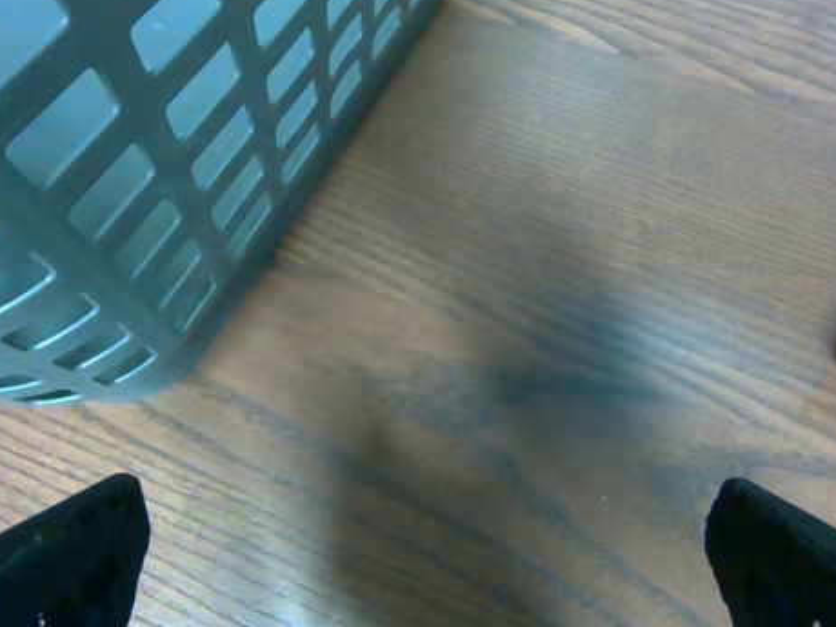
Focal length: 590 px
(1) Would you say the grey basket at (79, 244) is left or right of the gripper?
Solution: Left, I think.
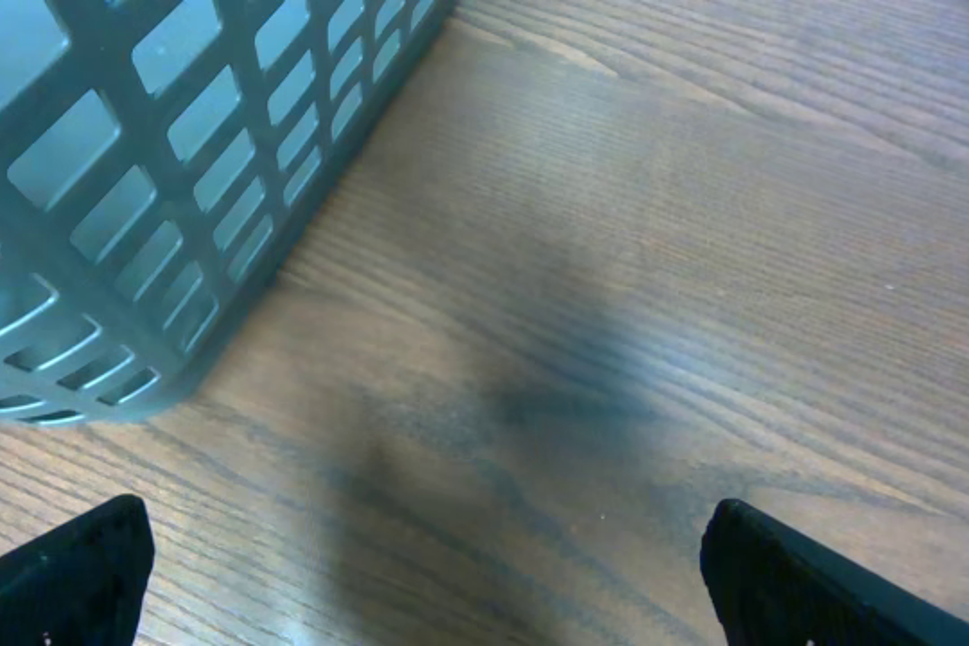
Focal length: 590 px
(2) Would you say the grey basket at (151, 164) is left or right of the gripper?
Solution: Left, I think.
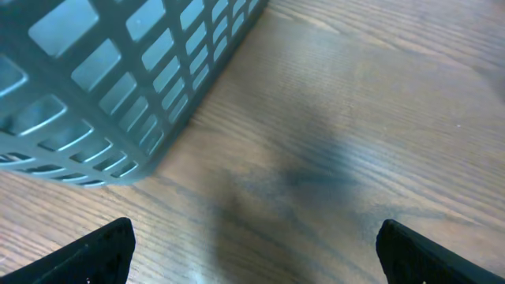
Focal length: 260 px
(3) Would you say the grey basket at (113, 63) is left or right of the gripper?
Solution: Left, I think.
